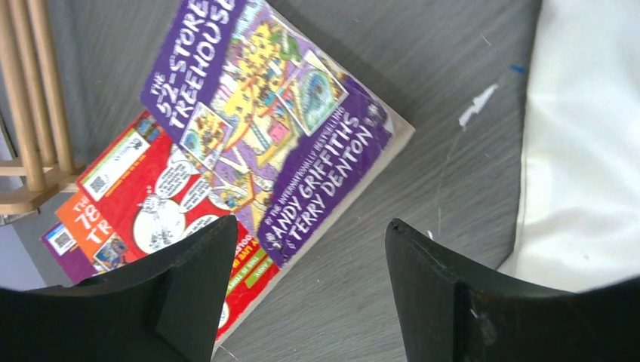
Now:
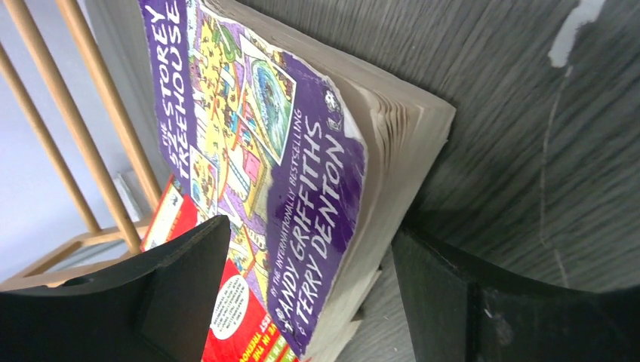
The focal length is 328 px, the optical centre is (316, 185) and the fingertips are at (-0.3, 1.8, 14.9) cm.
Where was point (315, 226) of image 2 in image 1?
[328, 176]
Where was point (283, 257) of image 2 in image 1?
[288, 196]
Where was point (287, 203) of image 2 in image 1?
[306, 160]
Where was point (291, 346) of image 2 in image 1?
[273, 258]
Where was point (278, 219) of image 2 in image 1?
[293, 170]
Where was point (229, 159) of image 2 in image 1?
[253, 123]
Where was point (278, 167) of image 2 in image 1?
[306, 136]
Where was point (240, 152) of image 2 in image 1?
[268, 120]
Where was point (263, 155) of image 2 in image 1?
[293, 127]
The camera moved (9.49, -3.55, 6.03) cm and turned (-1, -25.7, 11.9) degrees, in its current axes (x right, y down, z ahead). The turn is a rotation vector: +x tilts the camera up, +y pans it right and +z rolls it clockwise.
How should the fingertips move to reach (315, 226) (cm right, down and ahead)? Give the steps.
Match in image 1: (328, 176)
Lens distortion: small
Without the rotation = (328, 176) rotated by (1, 25.7, -11.9) degrees = (485, 149)
Parallax in x = 485 - 315 = 170 px
Pixels from centre = 485 - 316 = 169 px
Depth = (focal length * move right - pixels from centre * move ahead) / parallax = (328 * 9.49 - 169 * 6.03) / 170 = (3112.72 - 1019.07) / 170 = 2093.65 / 170 = 12.3 cm
Right of the camera = (x - centre x) * depth / focal length = (315 - 316) * 12.3 / 328 = 0.0 cm
Down from the camera = (y - centre y) * depth / focal length = (226 - 185) * 12.3 / 328 = 1.5 cm
Offset = (right, down, depth) - fingertips = (0.0, 1.5, 12.3) - (-0.3, 1.8, 14.9) = (0.3, -0.3, -2.6) cm
If I closed now, would that point be between the fingertips? no
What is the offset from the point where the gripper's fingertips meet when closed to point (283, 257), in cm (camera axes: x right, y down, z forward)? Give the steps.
Match in image 1: (288, 196)
Lens distortion: small
Without the rotation = (288, 196) rotated by (1, 25.7, -11.9) degrees = (442, 180)
Parallax in x = 442 - 283 = 159 px
Pixels from centre = 442 - 316 = 126 px
Depth = (focal length * move right - pixels from centre * move ahead) / parallax = (328 * 9.49 - 126 * 6.03) / 159 = (3112.72 - 759.78) / 159 = 2352.94 / 159 = 14.8 cm
Right of the camera = (x - centre x) * depth / focal length = (283 - 316) * 14.8 / 328 = -1.5 cm
Down from the camera = (y - centre y) * depth / focal length = (257 - 185) * 14.8 / 328 = 3.2 cm
Offset = (right, down, depth) - fingertips = (-1.5, 3.2, 14.8) - (-0.3, 1.8, 14.9) = (-1.2, 1.4, -0.1) cm
If I closed now, would that point be between the fingertips? yes
